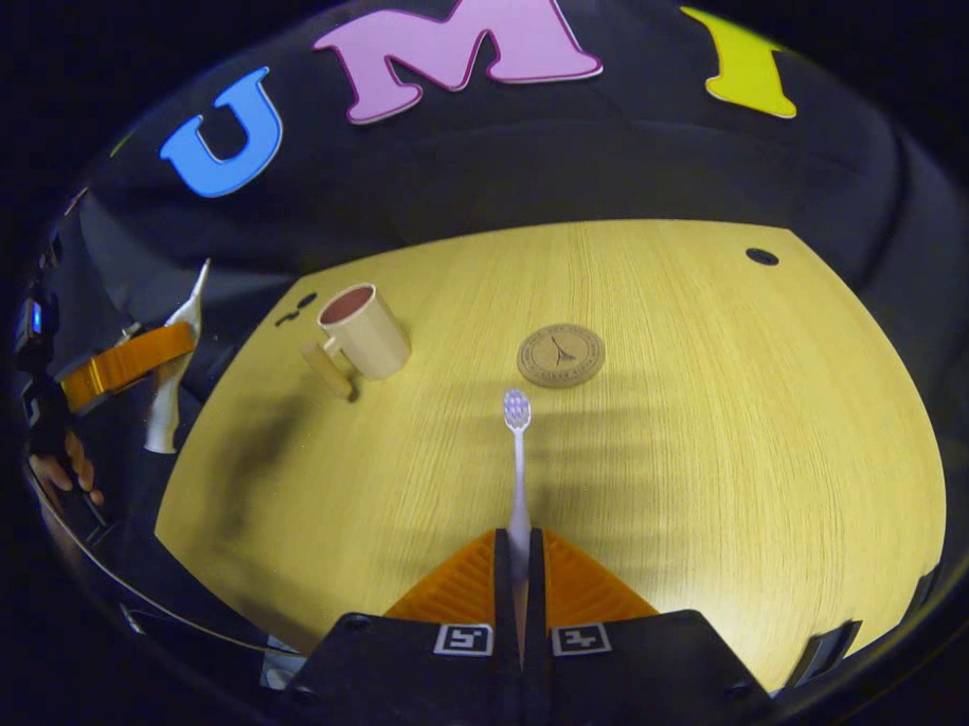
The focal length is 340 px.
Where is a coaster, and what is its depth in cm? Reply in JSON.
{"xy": [561, 355], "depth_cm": 34.5}
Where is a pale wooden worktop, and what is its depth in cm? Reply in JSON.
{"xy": [725, 443], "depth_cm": 24.3}
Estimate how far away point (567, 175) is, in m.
0.424
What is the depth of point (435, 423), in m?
0.328
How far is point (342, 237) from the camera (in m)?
0.554
